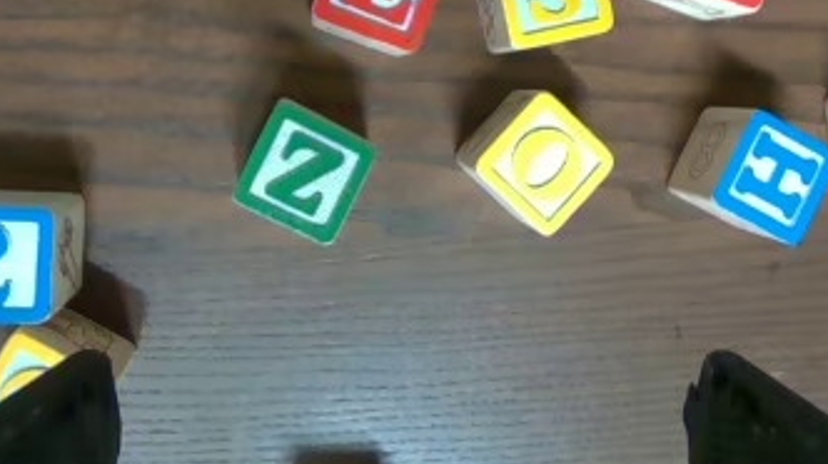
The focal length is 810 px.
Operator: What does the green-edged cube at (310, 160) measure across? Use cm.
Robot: 3.0cm
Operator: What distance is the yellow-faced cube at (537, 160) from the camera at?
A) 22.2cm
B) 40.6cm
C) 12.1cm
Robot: A
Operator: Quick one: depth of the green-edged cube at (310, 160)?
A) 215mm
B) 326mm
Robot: A
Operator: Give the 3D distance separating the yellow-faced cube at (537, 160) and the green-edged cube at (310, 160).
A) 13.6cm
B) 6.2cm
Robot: B
